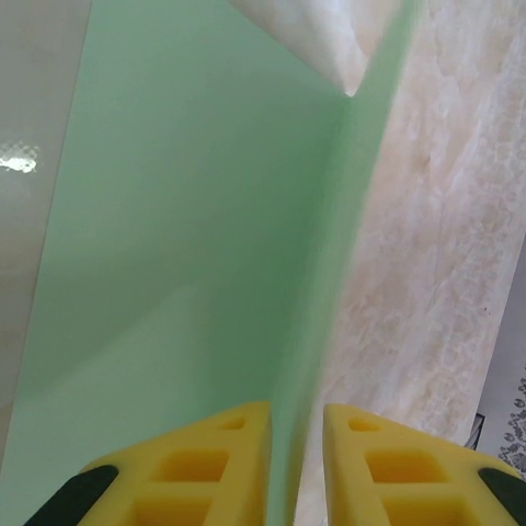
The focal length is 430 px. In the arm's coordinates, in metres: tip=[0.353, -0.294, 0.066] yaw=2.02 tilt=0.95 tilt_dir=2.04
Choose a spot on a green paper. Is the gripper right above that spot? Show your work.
Green paper: at (216, 172)
Going straight down, the gripper lands at: (154, 344)
Gap right in the picture ≈ 0.028 m
Gap up in the picture ≈ 0.043 m
Picture right, in the arm's axes = (cos(yaw), sin(yaw)) = (cos(2.02), sin(2.02)) = (-0.434, 0.901)
Picture up, in the arm's axes = (-sin(yaw), cos(yaw)) = (-0.901, -0.434)
Move = gap right × picture right + gap up × picture up = 0.028 × (-0.434, 0.901) + 0.043 × (-0.901, -0.434) = (-0.051, 0.007) m
Goal = tip + move = (0.353, -0.294) + (-0.051, 0.007) = (0.302, -0.287) m
Length of the move = √((-0.051)² + 0.007²) = 0.051 m
Lined up (within 0.02 m)? 0.051 ≥ 0.02, so no
